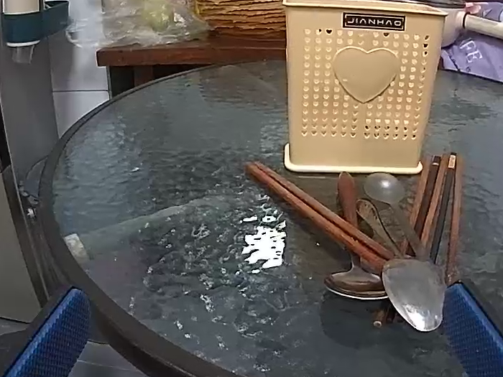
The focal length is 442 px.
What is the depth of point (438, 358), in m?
0.213
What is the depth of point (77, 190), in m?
0.381
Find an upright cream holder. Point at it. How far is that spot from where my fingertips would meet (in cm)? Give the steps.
Where the fingertips would meet: pixel (266, 273), depth ≈ 13.1 cm
Upright cream holder: pixel (361, 96), depth ≈ 37.8 cm
Ahead = object depth - fingertip depth = 37.8 - 13.1 = 24.7 cm
Right of the fingertips ≈ 8.3 cm
Down from the fingertips ≈ -8.9 cm
Distance = √(ahead² + right² + down²) = √(24.7² + 8.3² + (-8.9)²) = 27.5 cm
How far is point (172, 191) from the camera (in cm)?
38.5
